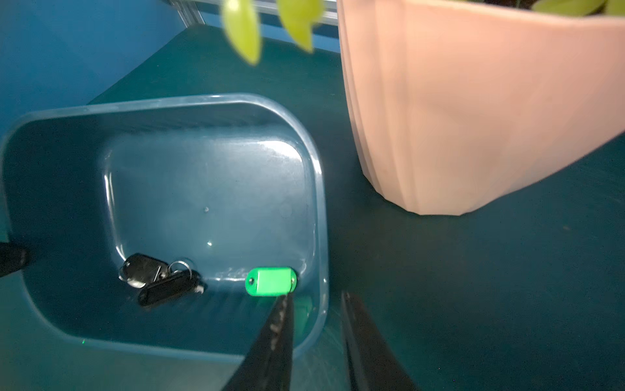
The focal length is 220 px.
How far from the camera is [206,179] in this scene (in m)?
0.197

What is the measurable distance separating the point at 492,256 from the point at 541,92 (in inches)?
6.49

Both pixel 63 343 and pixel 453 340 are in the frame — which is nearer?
pixel 453 340

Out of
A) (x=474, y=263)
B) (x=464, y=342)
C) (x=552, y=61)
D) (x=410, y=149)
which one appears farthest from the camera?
(x=474, y=263)

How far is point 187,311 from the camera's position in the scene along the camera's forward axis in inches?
7.58

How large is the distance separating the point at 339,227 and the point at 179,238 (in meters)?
0.157

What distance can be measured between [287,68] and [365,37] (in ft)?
1.030

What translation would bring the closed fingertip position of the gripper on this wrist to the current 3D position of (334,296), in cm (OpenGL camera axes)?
(1.7, -3.9, -10.4)

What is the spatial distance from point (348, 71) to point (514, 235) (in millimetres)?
212

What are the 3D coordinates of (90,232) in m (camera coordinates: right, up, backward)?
(-0.200, -0.036, -0.198)

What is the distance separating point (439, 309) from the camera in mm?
184

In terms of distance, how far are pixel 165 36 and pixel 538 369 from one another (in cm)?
72.6

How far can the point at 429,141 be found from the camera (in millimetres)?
130

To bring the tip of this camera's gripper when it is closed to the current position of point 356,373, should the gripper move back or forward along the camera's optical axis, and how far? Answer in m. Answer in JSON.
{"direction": "back", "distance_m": 0.027}

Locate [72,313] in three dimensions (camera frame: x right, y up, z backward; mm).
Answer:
(-192, -93, -176)

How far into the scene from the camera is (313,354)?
17.9 centimetres

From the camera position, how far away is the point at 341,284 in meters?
0.202

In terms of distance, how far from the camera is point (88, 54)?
385mm

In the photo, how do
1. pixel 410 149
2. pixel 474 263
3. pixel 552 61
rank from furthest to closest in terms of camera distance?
pixel 474 263 > pixel 410 149 > pixel 552 61

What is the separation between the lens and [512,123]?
9.9cm

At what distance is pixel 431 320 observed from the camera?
181 millimetres

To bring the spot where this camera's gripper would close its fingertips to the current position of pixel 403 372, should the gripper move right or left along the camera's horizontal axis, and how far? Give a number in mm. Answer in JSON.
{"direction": "right", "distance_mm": 20}

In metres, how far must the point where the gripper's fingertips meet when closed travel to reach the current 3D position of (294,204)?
0.107

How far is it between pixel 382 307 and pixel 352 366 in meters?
0.133

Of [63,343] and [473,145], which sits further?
[63,343]

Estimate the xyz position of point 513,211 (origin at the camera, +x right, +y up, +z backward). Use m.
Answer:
(0.200, -0.020, -0.216)
